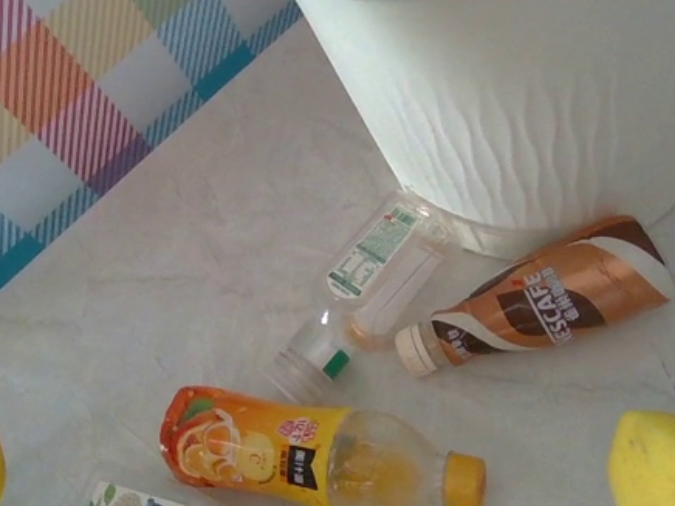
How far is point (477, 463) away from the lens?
1.125 feet

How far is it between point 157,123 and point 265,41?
175mm

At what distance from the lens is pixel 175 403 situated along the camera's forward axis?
1.333 feet

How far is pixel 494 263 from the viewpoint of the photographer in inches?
17.37

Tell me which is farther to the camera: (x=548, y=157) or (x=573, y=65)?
(x=548, y=157)

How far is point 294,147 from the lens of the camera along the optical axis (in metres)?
0.583

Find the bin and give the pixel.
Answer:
(534, 107)

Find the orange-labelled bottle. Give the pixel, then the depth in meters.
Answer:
(273, 444), 0.365 meters

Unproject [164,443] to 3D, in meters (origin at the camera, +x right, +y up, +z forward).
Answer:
(-0.112, -0.123, 0.395)

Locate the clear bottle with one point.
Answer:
(372, 263)

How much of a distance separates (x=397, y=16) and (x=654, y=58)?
0.125 meters

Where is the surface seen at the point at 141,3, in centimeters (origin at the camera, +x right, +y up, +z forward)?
(-21.2, 27.1, 63.0)

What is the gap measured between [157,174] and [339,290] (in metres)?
0.317

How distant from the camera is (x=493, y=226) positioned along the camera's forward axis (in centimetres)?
39.6

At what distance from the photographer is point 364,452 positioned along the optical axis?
36.4 cm

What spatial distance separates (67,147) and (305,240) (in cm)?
33.1

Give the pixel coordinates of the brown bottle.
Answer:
(550, 299)

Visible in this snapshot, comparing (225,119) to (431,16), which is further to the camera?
(225,119)

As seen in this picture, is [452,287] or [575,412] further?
[452,287]

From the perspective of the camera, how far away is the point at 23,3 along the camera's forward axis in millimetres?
555

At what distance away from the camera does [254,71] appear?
26.51 inches
